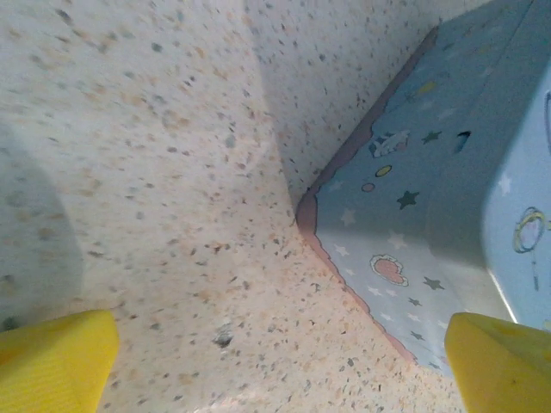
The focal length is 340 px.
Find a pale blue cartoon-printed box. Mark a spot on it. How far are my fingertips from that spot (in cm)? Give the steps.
Where the fingertips would meet: at (280, 329), depth ≈ 9.3 cm
Pale blue cartoon-printed box: at (425, 212), depth ≈ 9.0 cm
Ahead = object depth - fingertip depth = 9.0 - 9.3 = -0.3 cm
Right of the fingertips ≈ 3.9 cm
Down from the fingertips ≈ -3.2 cm
Straight-line distance = sqrt(ahead^2 + right^2 + down^2) = sqrt((-0.3)^2 + 3.9^2 + (-3.2)^2) = 5.1 cm
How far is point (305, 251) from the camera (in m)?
0.14
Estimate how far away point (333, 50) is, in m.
0.15
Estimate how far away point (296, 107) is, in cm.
14.2
